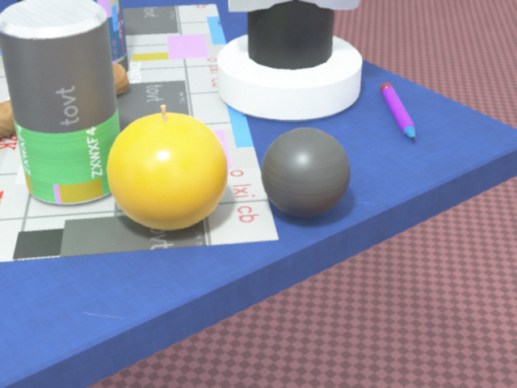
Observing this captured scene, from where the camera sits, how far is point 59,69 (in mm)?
451

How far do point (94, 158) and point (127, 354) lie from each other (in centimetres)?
13.6

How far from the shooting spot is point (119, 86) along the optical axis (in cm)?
63.7

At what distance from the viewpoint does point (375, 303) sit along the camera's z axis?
1348 mm

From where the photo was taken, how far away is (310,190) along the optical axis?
460 mm

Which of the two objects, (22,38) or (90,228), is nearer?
(22,38)

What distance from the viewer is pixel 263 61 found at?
611mm

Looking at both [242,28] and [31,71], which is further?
[242,28]

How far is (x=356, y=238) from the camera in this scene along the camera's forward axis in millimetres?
500

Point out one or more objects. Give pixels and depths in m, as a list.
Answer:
- can [61, 96]: 0.460 m
- pen [398, 111]: 0.603 m

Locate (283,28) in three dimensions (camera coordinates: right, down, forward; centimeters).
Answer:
(1.9, -12.7, 58.9)

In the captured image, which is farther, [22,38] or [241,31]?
[241,31]

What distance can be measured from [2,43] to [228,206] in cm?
17.1

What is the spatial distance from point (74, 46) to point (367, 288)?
101.7 cm

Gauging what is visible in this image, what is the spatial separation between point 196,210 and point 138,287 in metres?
0.057

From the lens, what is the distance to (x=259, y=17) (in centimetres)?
59.4

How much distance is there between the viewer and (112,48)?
0.661 m

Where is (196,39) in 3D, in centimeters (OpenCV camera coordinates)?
(-6.1, -15.3, 75.9)
